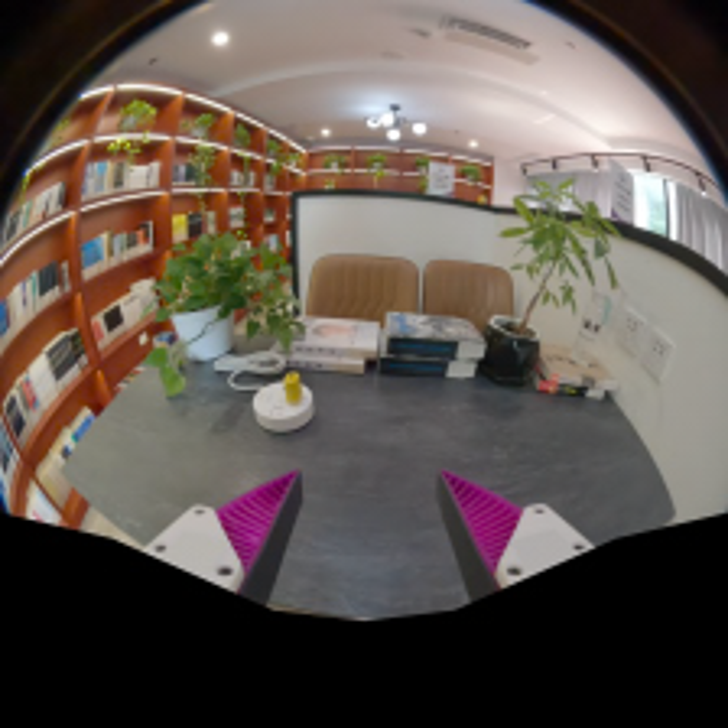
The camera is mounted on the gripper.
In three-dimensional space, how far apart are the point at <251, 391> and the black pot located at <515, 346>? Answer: It comes to 0.527 m.
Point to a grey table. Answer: <391, 456>
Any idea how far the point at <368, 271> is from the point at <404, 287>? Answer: I get 0.146 m.
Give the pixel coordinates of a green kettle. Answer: No green kettle in view, so I can't say.
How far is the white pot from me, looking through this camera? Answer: Roughly 0.583 m.
